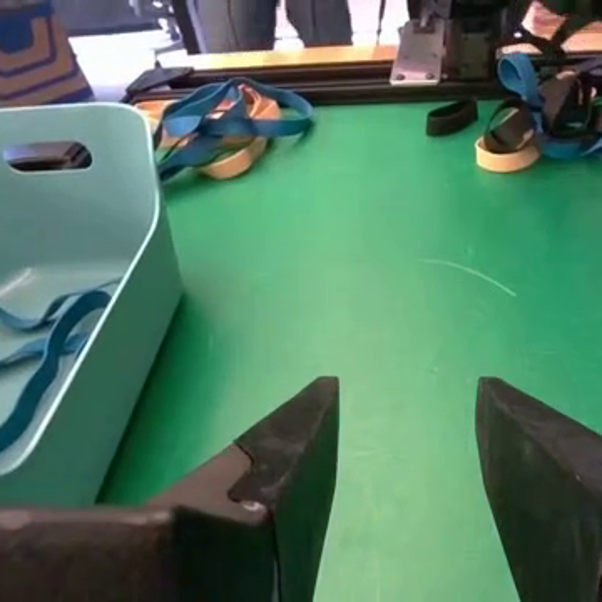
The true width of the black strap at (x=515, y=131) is 0.04 metres.
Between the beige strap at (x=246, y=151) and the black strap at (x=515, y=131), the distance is 0.23 metres.
